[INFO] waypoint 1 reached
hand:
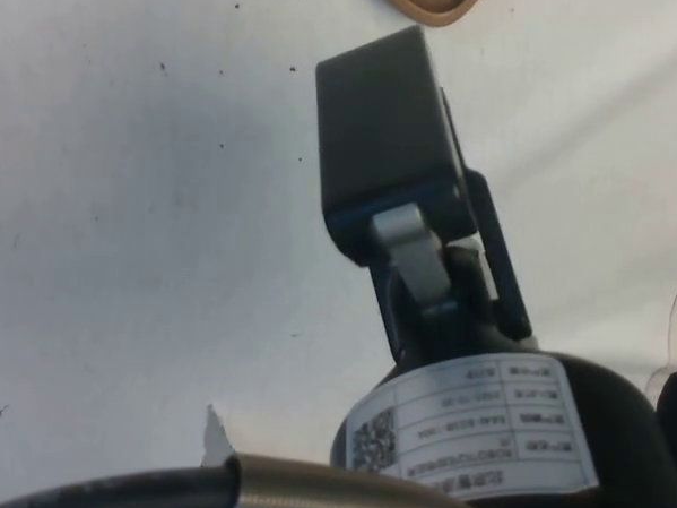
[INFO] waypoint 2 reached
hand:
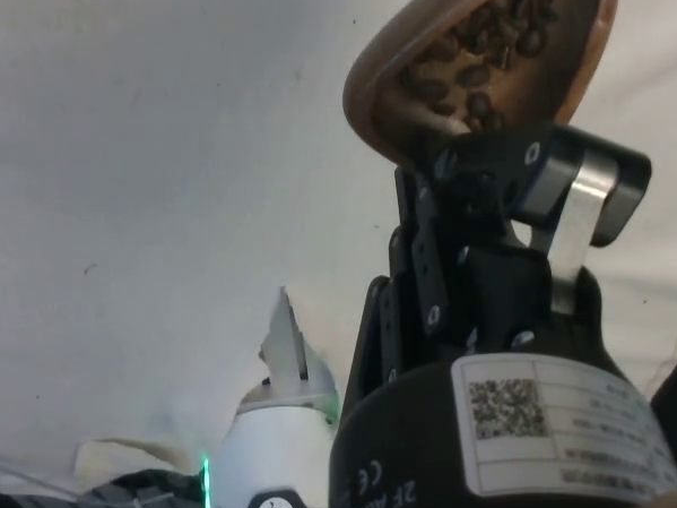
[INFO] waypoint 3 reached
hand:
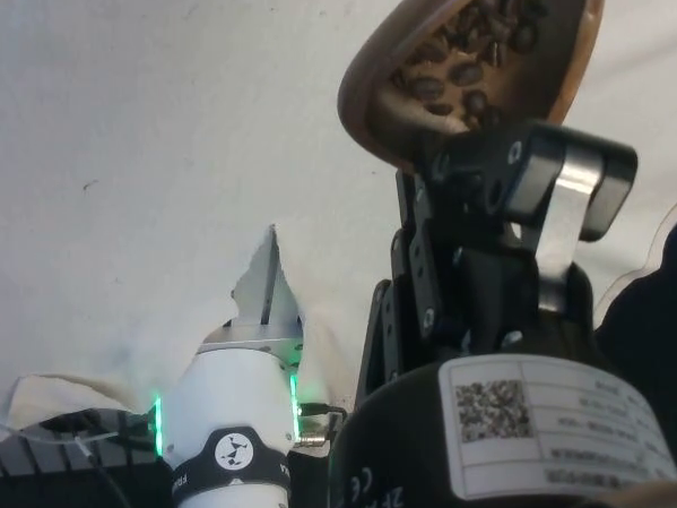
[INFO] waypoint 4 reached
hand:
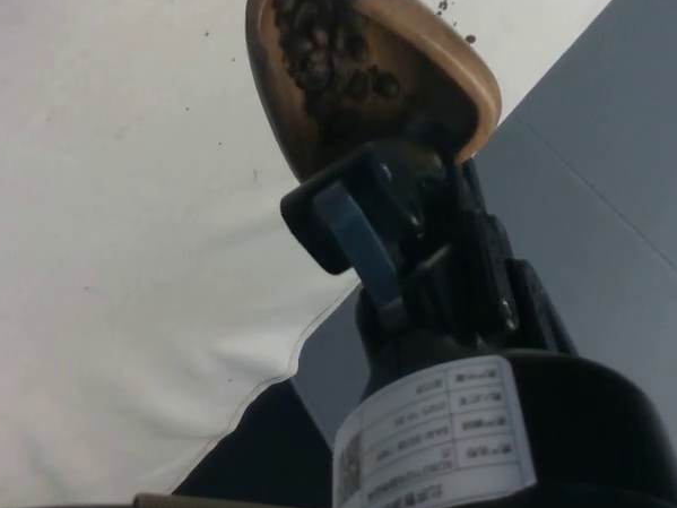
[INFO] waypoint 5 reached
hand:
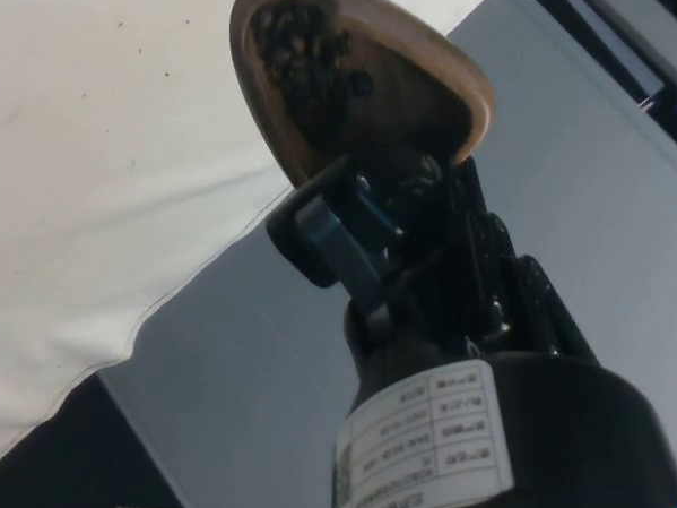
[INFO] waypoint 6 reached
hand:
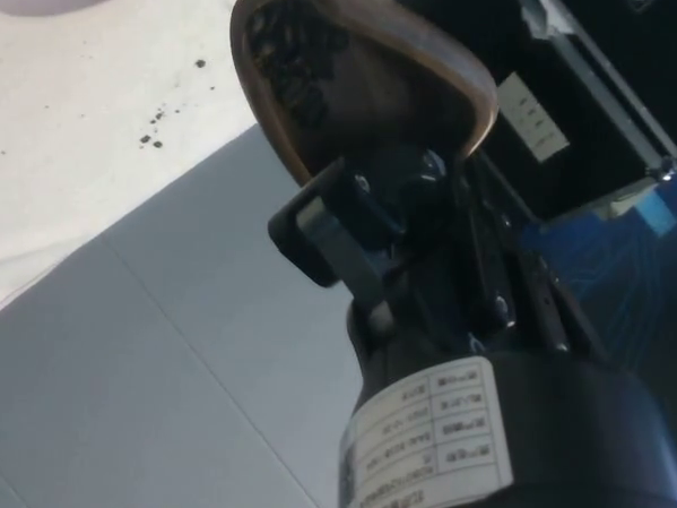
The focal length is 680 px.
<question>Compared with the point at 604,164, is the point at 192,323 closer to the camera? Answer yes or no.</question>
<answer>yes</answer>
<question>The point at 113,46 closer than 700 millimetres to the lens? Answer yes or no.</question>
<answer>yes</answer>
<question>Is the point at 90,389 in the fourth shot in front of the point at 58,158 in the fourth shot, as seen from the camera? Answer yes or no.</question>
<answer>no</answer>
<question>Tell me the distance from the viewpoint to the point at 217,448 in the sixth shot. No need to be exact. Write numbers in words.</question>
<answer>one thousand three hundred thirty-nine millimetres</answer>
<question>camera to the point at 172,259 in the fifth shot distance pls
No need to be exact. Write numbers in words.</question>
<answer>seven hundred fifty-seven millimetres</answer>
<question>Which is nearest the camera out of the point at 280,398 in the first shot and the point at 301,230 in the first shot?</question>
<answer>the point at 301,230 in the first shot</answer>
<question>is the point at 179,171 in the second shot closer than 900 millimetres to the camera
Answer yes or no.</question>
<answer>yes</answer>
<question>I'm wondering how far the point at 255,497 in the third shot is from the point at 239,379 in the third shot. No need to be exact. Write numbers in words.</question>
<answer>one hundred twenty-two millimetres</answer>
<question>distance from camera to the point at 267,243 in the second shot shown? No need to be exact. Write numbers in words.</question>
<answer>five hundred forty-three millimetres</answer>
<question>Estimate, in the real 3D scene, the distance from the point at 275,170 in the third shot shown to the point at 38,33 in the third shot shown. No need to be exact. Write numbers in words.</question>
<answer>one hundred ninety-seven millimetres</answer>
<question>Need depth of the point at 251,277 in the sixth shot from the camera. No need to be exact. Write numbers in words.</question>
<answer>one thousand three hundred eighty millimetres</answer>
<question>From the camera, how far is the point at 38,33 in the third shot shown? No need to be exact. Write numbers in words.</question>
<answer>four hundred thirty-four millimetres</answer>
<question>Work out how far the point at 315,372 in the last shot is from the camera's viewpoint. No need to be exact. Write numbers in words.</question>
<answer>one thousand three hundred ninety-three millimetres</answer>
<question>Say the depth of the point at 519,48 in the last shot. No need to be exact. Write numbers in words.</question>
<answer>two thousand two hundred fifty-two millimetres</answer>
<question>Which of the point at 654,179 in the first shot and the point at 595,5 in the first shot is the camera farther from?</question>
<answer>the point at 654,179 in the first shot</answer>
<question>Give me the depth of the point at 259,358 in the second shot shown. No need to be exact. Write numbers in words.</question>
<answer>six hundred sixty-five millimetres</answer>
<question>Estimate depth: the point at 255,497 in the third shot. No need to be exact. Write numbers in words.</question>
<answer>six hundred sixty-seven millimetres</answer>
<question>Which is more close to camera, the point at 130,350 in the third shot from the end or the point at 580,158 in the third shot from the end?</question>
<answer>the point at 130,350 in the third shot from the end</answer>
